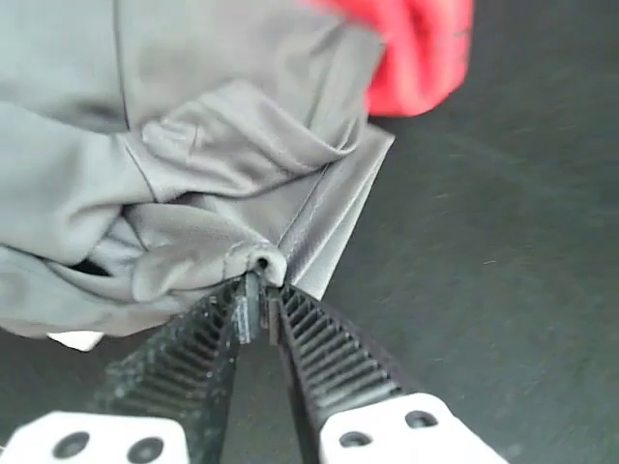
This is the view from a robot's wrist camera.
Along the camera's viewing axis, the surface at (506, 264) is 8.8 inches out.
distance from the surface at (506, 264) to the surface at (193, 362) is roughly 7.2 inches
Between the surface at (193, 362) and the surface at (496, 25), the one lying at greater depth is the surface at (496, 25).
